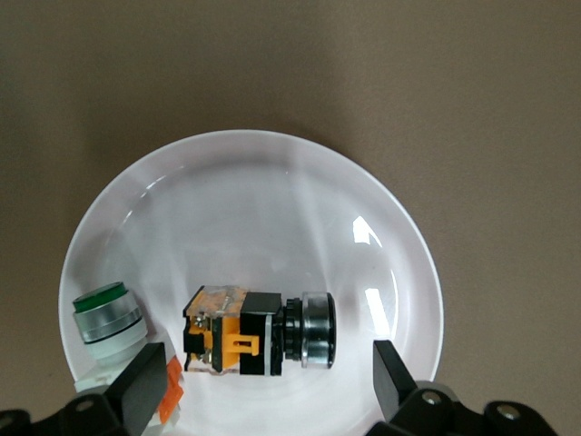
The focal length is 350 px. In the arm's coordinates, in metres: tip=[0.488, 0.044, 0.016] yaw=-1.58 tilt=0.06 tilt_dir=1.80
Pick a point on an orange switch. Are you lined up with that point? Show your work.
Orange switch: at (259, 331)
Spot straight below the gripper: (269, 347)
Error right in the image ≈ -0.002 m
Error up in the image ≈ 0.014 m
Image right, in the arm's axes = (cos(yaw), sin(yaw)) = (cos(-1.58), sin(-1.58)) = (-0.009, -1.000)
Image up, in the arm's axes = (-sin(yaw), cos(yaw)) = (1.000, -0.009)
Move = error right × image right + error up × image up = -0.002 × (-0.009, -1.000) + 0.014 × (1.000, -0.009) = (0.014, 0.002) m
New position = tip + move = (0.488, 0.044) + (0.014, 0.002) = (0.502, 0.046) m
Distance to move = √(0.014² + 0.002²) = 0.014 m
Lined up (within 0.02 m)? 0.014 < 0.02, so yes
